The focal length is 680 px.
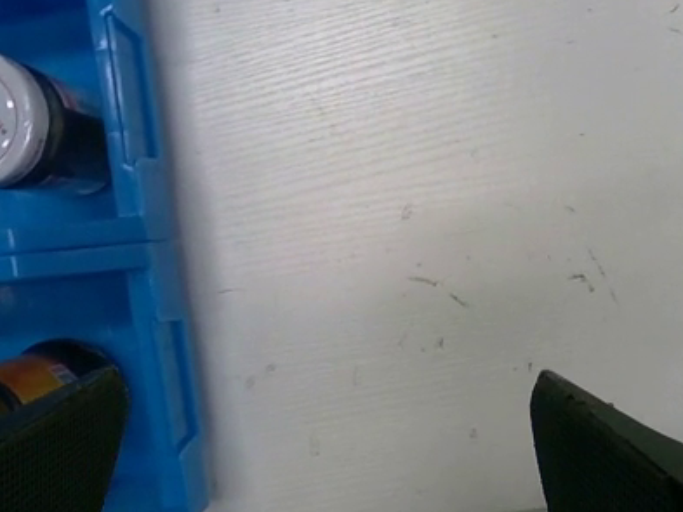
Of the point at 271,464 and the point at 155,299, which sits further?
the point at 271,464

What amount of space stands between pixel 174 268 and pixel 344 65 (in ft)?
0.480

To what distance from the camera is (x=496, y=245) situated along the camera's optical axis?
375 mm

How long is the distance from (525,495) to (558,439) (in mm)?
278

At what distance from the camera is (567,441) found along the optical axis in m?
0.121

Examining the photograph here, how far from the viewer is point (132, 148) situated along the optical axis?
0.357m

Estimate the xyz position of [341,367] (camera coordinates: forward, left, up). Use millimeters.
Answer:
(390, 0, -64)

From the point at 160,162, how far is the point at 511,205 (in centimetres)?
19.5

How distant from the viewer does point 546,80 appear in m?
0.369

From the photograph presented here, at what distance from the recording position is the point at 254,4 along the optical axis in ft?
1.280

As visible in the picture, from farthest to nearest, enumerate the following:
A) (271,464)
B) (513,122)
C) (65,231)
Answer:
(271,464)
(513,122)
(65,231)

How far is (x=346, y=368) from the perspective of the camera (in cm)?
38.9

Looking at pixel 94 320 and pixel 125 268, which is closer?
pixel 125 268

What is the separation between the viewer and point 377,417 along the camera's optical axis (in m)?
0.388

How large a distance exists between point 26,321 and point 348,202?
0.209 m

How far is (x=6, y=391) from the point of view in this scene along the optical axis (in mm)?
306

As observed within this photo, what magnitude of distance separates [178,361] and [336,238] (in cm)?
11.1

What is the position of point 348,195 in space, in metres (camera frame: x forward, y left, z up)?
(0.386, -0.004, 0.034)

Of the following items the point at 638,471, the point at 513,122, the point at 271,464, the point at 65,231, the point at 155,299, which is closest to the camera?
the point at 638,471

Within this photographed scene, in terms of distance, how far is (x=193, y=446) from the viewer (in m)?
0.366

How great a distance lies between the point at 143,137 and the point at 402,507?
25.4 cm

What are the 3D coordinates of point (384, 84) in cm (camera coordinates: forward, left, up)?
(38.1, -2.4, 9.4)

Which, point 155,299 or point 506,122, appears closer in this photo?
point 155,299
